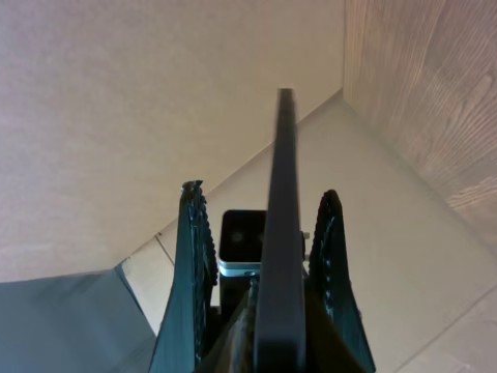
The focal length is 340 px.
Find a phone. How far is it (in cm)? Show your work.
Pixel: (243, 222)
Edge pixels: (237, 276), (245, 210)
Apparent size = √((245 − 237)² + (276 − 210)²) = 66 px
Actual size ≈ 4.8 cm
Depth = focal length × actual size / apparent size = 340 × 4.8 / 66 = 24.7 cm
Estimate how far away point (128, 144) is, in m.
0.49
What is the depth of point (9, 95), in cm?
30.6
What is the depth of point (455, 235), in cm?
82.5
